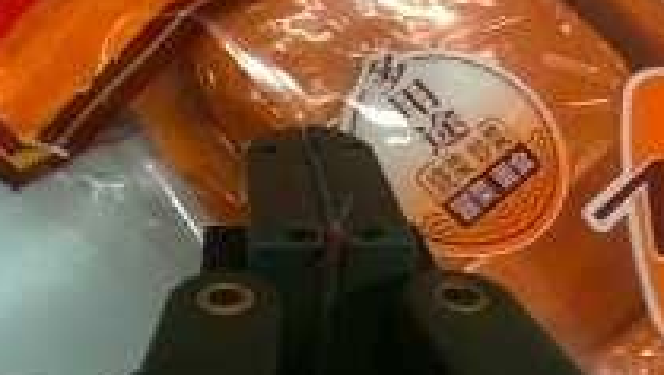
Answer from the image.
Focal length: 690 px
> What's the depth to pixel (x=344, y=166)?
That's 8.9 centimeters.
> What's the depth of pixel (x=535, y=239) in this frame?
Approximately 9.2 centimeters.
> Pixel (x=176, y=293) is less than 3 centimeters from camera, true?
No.
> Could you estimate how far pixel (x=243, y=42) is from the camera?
Close to 9.7 centimeters.
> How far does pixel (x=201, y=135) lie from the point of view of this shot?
The depth is 10.2 centimeters.
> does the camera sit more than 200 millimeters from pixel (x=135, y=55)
No.
